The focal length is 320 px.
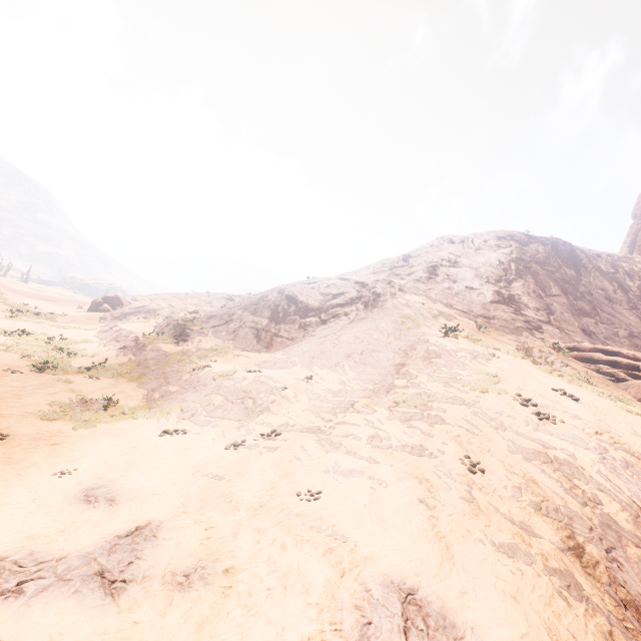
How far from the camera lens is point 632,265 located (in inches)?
1666

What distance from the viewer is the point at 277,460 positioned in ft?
24.9

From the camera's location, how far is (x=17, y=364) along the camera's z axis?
571 inches

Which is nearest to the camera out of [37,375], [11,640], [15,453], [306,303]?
[11,640]

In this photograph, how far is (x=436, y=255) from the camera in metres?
35.2

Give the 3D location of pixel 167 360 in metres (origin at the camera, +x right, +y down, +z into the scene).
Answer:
(-8.44, 2.19, 17.70)

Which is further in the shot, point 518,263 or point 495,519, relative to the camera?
point 518,263

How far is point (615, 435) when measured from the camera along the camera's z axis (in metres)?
8.82

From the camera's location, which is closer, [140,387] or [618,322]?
[140,387]

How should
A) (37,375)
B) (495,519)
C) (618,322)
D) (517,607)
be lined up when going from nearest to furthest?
(517,607) < (495,519) < (37,375) < (618,322)

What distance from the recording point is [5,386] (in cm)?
1175

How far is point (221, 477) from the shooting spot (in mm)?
6883

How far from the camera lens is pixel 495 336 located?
20.3m

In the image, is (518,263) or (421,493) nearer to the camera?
(421,493)

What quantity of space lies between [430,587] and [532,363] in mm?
13288

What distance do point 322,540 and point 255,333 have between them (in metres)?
19.8

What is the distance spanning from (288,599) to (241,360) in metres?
14.1

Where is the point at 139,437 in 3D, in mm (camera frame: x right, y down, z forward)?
(-5456, 3521, 9672)

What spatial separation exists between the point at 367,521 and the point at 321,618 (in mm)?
1749

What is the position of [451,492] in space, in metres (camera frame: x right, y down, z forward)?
(2.52, 3.31, 6.18)

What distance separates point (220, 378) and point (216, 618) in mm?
10910

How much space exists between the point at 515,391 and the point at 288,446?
7.83m

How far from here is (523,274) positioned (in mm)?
30812
